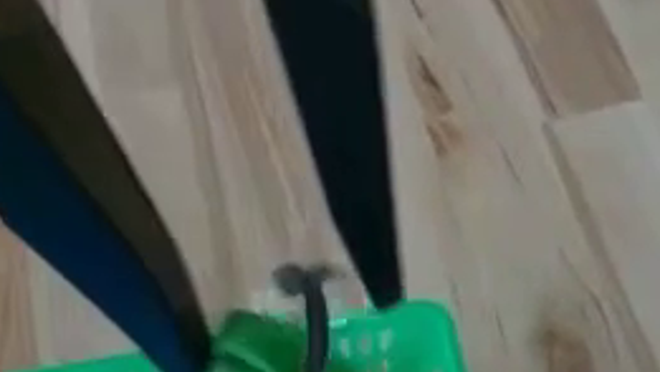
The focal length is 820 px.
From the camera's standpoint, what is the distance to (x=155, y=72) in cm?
37.3

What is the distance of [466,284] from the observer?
32.3cm

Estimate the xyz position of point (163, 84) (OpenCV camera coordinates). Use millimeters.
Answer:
(-75, -45, 369)

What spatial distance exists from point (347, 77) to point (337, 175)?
0.01m

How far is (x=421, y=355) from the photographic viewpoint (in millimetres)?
271

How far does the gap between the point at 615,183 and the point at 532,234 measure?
0.04 metres

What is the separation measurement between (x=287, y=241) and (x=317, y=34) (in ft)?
0.81

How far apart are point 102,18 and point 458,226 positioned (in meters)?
0.19

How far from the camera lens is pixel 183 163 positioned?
351 millimetres

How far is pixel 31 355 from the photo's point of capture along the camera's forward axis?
312mm

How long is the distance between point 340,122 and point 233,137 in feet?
0.87

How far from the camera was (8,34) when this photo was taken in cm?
9.9

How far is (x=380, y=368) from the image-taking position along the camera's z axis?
287 mm

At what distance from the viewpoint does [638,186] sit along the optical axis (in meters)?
0.34

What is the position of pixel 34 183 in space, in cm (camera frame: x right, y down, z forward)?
(-3.4, 0.0, 9.2)

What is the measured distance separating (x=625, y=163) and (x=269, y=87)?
0.15 m

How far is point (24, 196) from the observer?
0.302 ft

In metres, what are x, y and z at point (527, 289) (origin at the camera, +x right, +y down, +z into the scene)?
(0.074, 0.040, 0.322)
